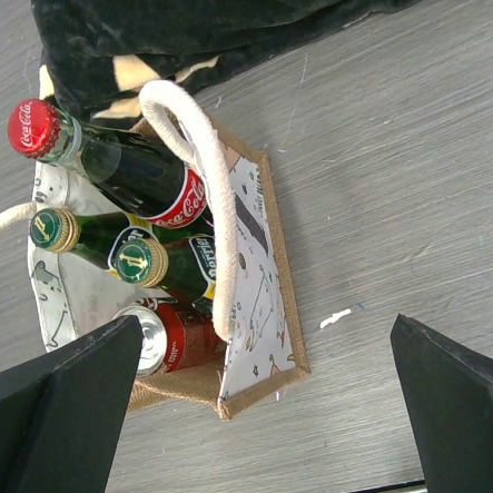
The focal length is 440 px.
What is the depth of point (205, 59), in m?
0.433
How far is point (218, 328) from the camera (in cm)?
23.6
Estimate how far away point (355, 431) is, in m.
0.386
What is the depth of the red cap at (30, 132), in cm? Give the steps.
Actual size ≈ 2.5 cm
Edge pixels: (21, 152), (46, 102)
Apparent size = √((46 - 21)² + (152 - 102)²) = 56 px
Depth = focal length × actual size / apparent size = 440 × 2.5 / 56 = 19.6 cm
